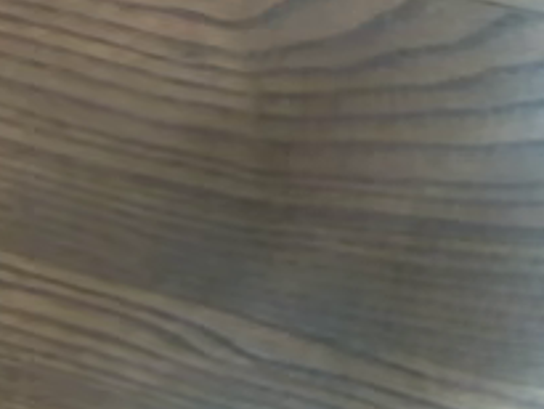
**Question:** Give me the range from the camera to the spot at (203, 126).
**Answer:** 12.0 inches

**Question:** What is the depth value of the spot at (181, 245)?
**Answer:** 12.2 inches

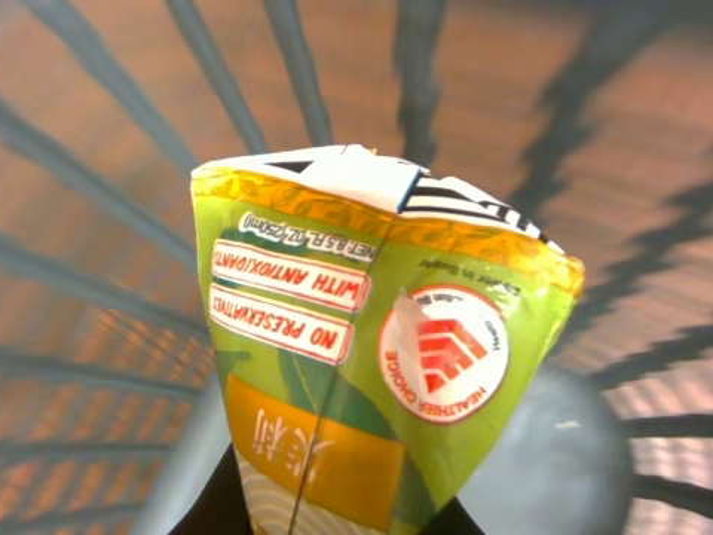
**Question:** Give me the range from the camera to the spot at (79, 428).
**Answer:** 8.3 inches

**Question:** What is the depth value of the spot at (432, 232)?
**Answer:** 2.6 inches

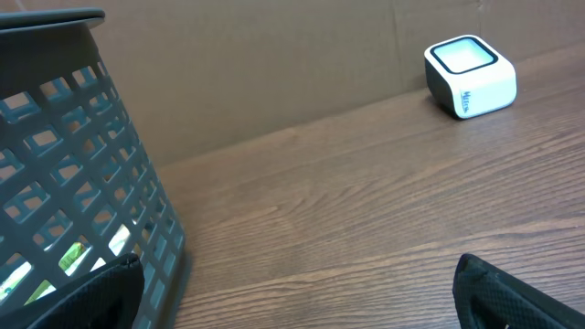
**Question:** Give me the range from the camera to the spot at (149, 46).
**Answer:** 22.7 inches

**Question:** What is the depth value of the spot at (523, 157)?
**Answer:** 13.5 inches

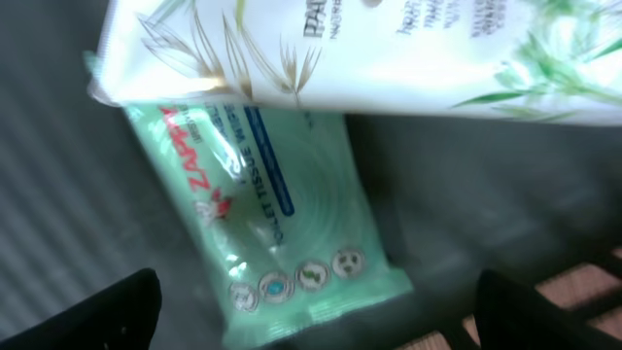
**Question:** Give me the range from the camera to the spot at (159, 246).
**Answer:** 5.7 inches

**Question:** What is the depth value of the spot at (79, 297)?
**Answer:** 5.9 inches

